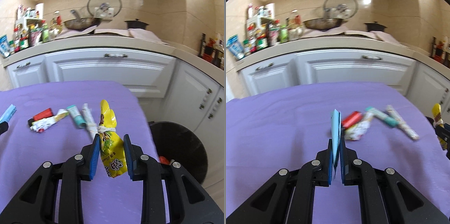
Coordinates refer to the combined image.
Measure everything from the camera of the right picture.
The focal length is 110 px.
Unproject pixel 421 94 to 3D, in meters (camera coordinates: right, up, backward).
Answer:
(0.612, 0.138, -0.590)

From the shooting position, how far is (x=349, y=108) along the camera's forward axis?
0.890ft

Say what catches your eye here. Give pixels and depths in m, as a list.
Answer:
- flat light-blue packet (335, 127): 0.117 m

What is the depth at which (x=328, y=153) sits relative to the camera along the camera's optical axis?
0.298 ft

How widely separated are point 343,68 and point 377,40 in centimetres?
31.7

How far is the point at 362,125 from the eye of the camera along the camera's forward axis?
0.662ft

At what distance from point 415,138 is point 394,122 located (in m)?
0.067

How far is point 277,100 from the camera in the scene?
0.294m

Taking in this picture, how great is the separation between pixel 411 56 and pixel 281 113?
846 mm

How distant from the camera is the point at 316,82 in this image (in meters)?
0.547

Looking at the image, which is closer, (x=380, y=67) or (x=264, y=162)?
(x=264, y=162)

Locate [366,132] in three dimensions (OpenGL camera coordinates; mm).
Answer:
(59, -42, -211)

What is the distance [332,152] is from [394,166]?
0.426ft

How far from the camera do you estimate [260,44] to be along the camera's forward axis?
39.0 centimetres

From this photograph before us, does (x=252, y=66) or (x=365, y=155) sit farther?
(x=252, y=66)

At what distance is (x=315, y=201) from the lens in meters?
0.108

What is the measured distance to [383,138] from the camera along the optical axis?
19.9cm

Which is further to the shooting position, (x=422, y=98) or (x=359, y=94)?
(x=422, y=98)
